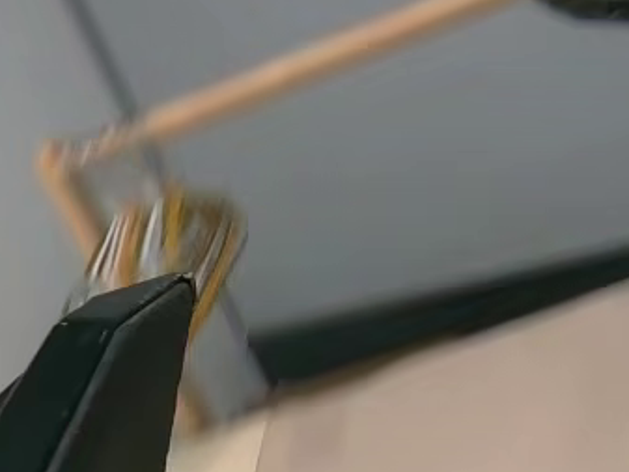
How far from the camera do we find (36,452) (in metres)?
0.064

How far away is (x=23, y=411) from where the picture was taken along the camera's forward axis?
0.068 meters

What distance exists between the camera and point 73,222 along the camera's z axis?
71.1 centimetres

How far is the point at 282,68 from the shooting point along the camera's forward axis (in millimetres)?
668

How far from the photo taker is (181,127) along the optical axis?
692 millimetres

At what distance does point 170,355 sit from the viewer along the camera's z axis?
9.3cm

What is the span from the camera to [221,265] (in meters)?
0.758

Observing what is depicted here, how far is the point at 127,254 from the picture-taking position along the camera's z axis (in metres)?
0.680
